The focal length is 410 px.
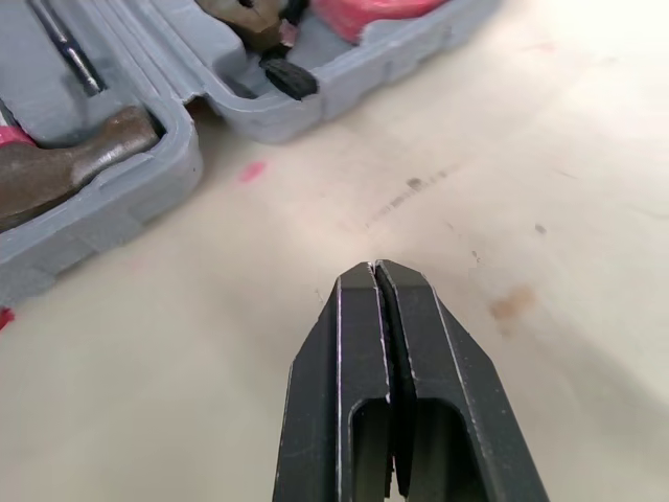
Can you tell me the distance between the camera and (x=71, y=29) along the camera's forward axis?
0.436ft

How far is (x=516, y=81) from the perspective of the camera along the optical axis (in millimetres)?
135

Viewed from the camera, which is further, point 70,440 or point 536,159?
point 536,159

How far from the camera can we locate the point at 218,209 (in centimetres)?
12.0

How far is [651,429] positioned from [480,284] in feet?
0.162

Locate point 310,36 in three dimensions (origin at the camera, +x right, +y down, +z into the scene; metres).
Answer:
(-0.009, -0.078, 0.143)

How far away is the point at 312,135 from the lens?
12.9 centimetres

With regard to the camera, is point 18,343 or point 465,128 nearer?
point 18,343

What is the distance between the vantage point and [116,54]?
123mm

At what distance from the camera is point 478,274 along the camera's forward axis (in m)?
0.109

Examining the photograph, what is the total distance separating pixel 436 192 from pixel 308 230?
1.55 inches

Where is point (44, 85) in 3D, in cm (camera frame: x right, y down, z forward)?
(-9.0, -5.2, 12.3)

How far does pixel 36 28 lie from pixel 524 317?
0.176m

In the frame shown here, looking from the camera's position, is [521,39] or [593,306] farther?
[521,39]

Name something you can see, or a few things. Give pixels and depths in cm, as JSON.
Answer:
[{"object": "hammer", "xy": [73, 167], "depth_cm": 10.6}]

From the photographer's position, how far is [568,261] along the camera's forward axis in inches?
4.28

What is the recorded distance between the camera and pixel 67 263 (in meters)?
0.107

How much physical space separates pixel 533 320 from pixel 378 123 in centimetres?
7.4
